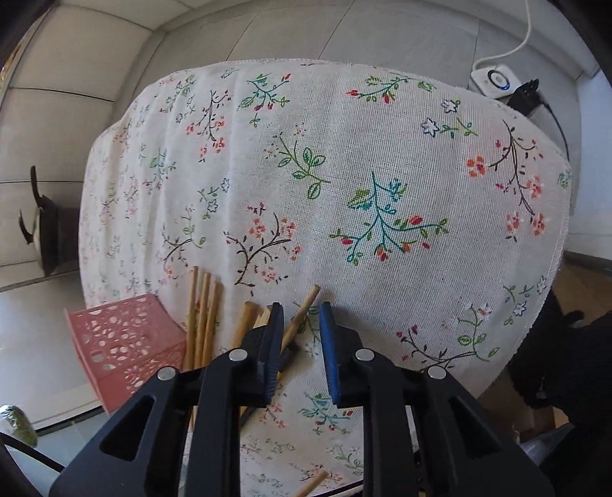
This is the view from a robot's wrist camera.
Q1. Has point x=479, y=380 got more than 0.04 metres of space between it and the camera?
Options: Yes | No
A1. Yes

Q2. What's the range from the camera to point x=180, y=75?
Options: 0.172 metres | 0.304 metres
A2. 0.172 metres

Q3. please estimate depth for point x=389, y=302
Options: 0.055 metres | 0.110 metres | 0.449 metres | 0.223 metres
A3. 0.110 metres

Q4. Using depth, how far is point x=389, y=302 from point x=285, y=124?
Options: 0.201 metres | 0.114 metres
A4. 0.114 metres

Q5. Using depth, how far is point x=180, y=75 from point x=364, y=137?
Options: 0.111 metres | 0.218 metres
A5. 0.218 metres

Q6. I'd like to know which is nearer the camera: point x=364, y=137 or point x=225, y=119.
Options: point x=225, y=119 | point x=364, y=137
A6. point x=364, y=137

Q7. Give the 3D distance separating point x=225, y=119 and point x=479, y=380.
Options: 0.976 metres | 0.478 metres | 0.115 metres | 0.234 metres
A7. 0.234 metres

